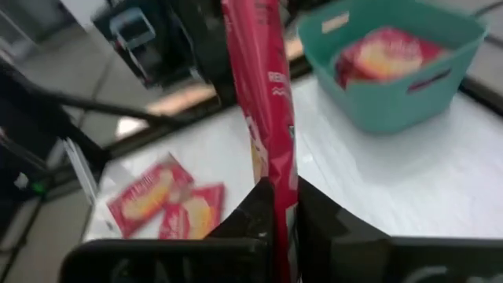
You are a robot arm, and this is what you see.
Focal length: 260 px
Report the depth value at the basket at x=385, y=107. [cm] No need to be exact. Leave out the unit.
35

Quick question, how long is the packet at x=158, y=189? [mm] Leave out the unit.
155

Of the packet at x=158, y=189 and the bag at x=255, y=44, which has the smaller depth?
bag

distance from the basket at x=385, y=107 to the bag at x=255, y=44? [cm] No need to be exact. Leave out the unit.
32

